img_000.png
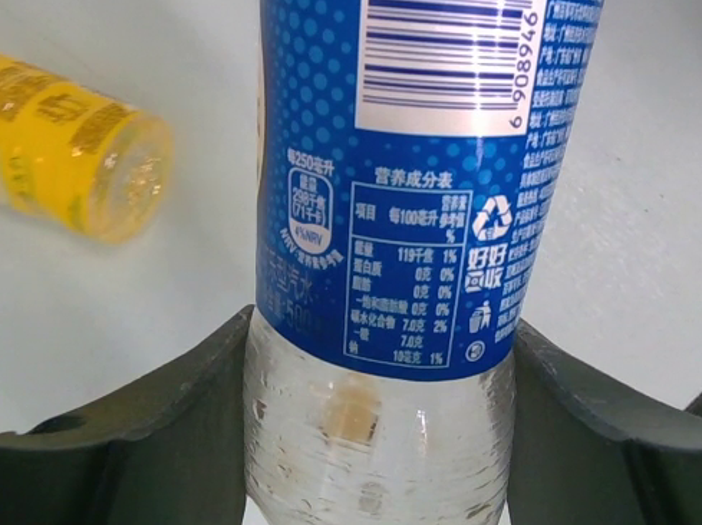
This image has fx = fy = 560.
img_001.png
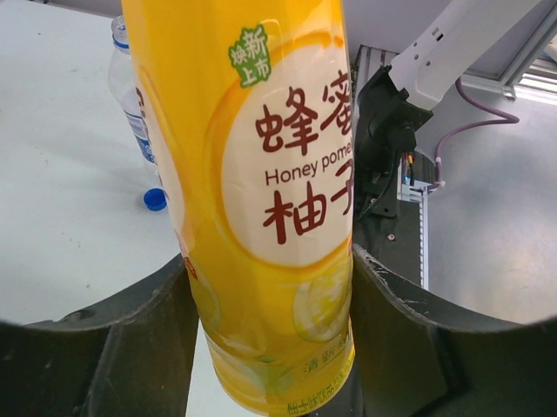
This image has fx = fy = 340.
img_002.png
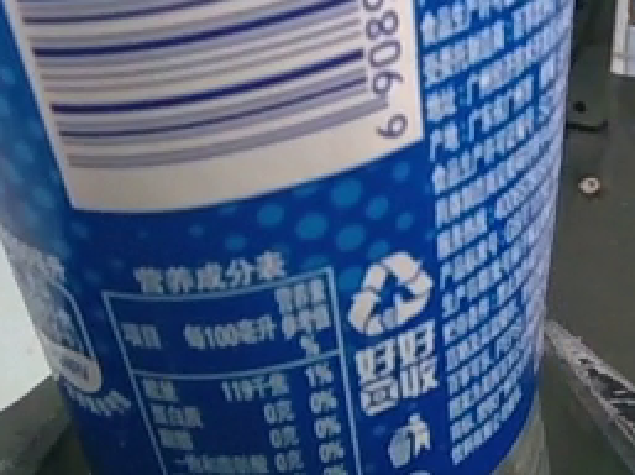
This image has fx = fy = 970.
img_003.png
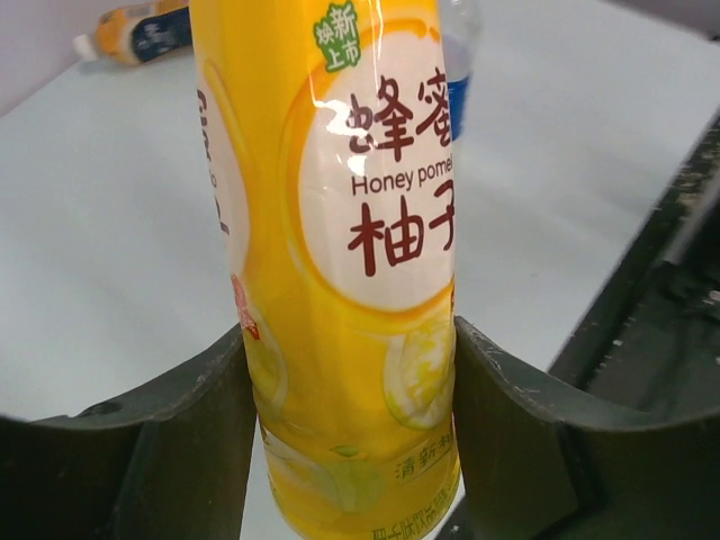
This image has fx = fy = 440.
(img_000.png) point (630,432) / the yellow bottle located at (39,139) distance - 25.7 centimetres
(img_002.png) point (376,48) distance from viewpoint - 6.9 centimetres
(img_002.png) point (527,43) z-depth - 7.7 centimetres
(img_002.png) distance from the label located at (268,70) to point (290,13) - 0.4 centimetres
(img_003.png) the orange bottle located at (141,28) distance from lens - 53.3 centimetres
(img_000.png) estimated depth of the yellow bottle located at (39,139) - 24.8 centimetres
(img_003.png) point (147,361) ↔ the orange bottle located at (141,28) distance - 40.7 centimetres
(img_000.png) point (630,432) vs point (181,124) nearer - point (630,432)
